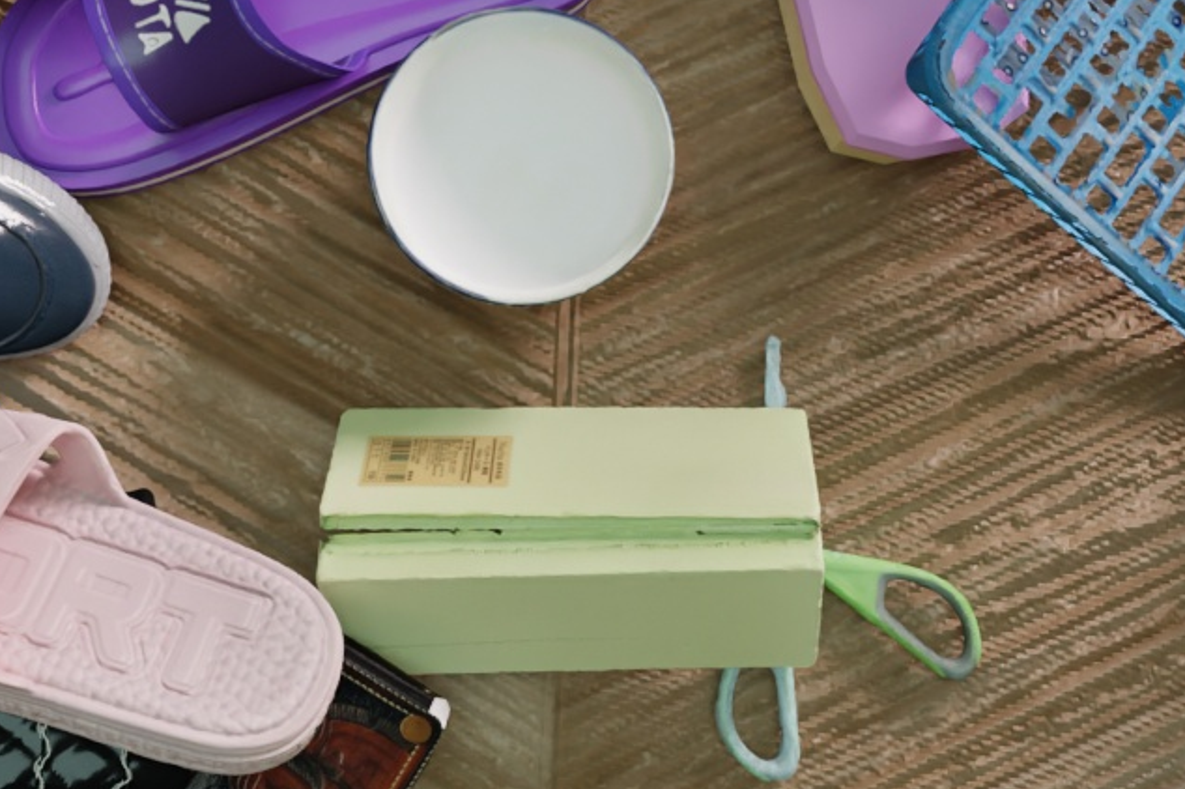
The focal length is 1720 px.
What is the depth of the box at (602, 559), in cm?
65.7
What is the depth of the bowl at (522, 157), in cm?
68.2
